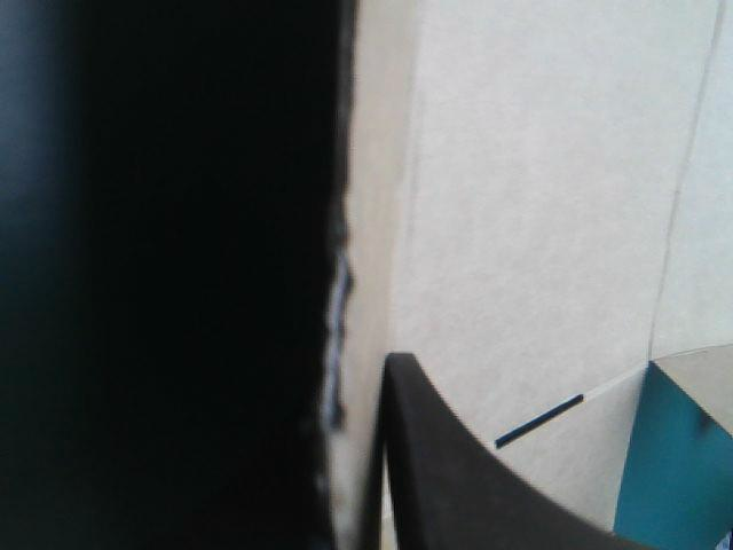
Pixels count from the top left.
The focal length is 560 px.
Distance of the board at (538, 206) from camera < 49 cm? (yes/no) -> Yes.
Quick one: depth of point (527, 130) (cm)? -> I'd say 19.4 cm.
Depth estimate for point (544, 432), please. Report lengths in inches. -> Point (544, 432) sits about 10.0 in away.
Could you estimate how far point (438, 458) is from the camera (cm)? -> 7.7 cm.
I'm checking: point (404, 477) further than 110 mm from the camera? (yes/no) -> No.
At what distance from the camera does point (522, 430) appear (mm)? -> The camera is 244 mm from point (522, 430).
